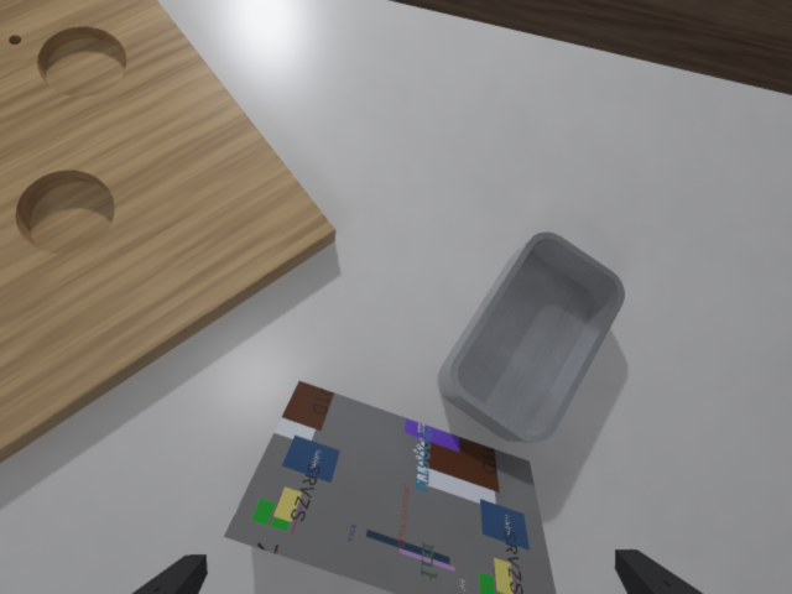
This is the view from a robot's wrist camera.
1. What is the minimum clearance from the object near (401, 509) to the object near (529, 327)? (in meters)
0.005 m
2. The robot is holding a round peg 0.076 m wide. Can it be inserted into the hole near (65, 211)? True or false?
false
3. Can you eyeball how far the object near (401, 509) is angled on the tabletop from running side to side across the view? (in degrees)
18 degrees
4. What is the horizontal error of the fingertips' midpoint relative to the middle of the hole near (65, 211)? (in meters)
0.177 m
